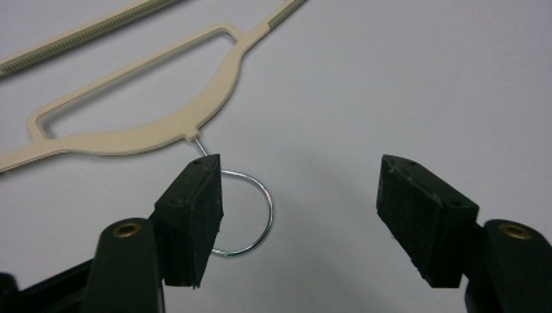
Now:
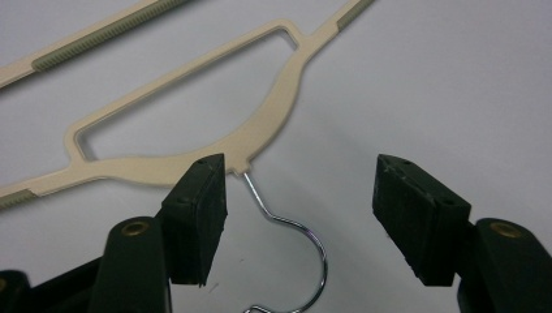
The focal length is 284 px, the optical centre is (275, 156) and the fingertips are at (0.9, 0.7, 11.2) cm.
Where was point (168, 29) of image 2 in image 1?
[126, 37]
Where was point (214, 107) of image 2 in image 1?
[166, 91]
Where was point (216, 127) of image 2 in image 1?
[169, 105]
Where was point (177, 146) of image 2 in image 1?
[134, 122]
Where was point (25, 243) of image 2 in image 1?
out of view
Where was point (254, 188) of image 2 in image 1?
[204, 150]
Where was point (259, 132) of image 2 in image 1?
[206, 105]
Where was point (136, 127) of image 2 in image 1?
[95, 110]
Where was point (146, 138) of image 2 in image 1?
[105, 118]
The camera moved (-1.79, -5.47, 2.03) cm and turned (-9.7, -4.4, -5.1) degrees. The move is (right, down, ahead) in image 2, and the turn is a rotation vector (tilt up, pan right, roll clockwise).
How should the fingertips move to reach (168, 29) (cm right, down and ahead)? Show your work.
Match in image 1: (126, 37)
Lens distortion: small
Without the rotation = (126, 37) rotated by (9.7, 4.4, 5.1) degrees = (154, -32)
Shift in y = -32 - 29 = -61 px
Pixels from centre = -32 - 156 = -188 px
Depth = (focal length * move down - pixels from centre * move ahead) / shift = (284 * (-5.47) - (-188) * 2.03) / (-61) = (-1553.48 - (-381.64)) / (-61) = -1171.84 / (-61) = 19.2 cm
Right of the camera = (x - centre x) * depth / focal length = (168 - 275) * 19.2 / 284 = -7.2 cm
Down from the camera = (y - centre y) * depth / focal length = (29 - 156) * 19.2 / 284 = -8.6 cm
Offset = (right, down, depth) - fingertips = (-7.2, -8.6, 19.2) - (0.9, 0.7, 11.2) = (-8.1, -9.3, 8.0) cm
Would closing now pinch that exact spot? no
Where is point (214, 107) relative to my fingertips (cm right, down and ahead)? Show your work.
Match in image 1: (166, 91)
Lens distortion: small
Without the rotation = (166, 91) rotated by (9.7, 4.4, 5.1) degrees = (193, 31)
Shift in y = 31 - 107 = -76 px
Pixels from centre = 31 - 156 = -125 px
Depth = (focal length * move down - pixels from centre * move ahead) / shift = (284 * (-5.47) - (-125) * 2.03) / (-76) = (-1553.48 - (-253.75)) / (-76) = -1299.73 / (-76) = 17.1 cm
Right of the camera = (x - centre x) * depth / focal length = (214 - 275) * 17.1 / 284 = -3.7 cm
Down from the camera = (y - centre y) * depth / focal length = (107 - 156) * 17.1 / 284 = -3.0 cm
Offset = (right, down, depth) - fingertips = (-3.7, -3.0, 17.1) - (0.9, 0.7, 11.2) = (-4.6, -3.7, 5.9) cm
Would closing now pinch that exact spot? no
